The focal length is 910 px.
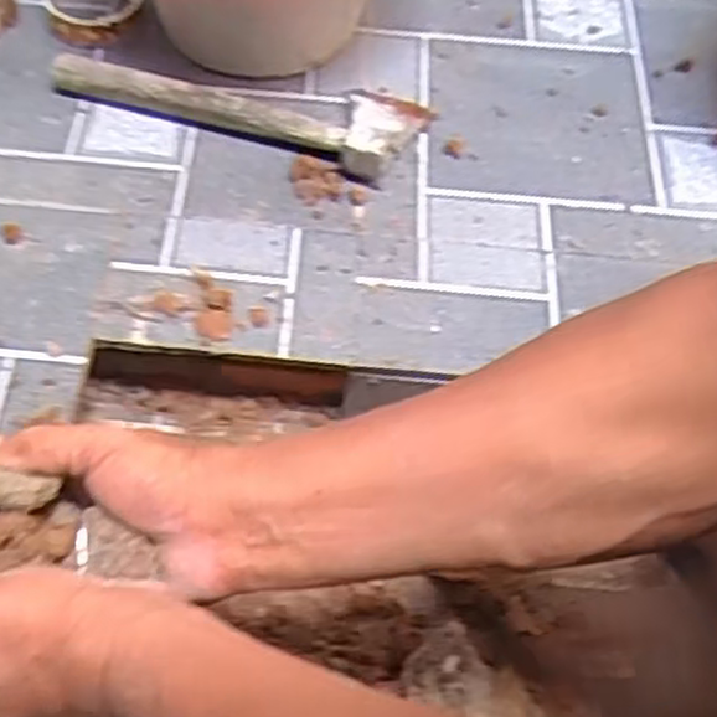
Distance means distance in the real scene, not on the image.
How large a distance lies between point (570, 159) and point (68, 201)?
43.3 centimetres

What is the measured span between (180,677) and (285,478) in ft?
0.38

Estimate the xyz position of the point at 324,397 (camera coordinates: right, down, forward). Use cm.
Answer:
(-3.0, 3.3, 74.7)

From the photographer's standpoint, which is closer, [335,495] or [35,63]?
[335,495]

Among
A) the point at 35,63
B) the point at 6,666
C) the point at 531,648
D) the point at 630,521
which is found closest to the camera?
the point at 6,666

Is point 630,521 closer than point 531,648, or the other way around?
point 630,521

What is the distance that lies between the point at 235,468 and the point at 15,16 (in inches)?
24.15

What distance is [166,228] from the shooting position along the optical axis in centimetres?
72.2

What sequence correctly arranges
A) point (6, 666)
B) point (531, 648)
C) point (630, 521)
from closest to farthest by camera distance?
point (6, 666), point (630, 521), point (531, 648)

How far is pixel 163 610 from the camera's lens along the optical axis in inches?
14.14

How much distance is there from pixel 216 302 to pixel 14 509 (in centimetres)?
29.7

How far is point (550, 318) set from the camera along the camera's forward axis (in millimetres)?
723

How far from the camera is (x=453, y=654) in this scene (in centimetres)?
58.9

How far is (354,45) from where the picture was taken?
875mm

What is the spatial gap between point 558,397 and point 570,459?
0.088 feet

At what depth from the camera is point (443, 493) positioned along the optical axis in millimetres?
404

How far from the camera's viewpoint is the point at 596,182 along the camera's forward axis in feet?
2.69

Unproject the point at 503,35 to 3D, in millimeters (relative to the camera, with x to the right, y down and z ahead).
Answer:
(135, -312, 926)

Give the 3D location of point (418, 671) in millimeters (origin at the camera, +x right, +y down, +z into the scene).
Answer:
(37, 203, 588)

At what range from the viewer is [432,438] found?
0.41 meters

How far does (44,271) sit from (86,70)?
0.690 feet

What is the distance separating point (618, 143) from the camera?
855 mm

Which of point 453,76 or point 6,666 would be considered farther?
point 453,76
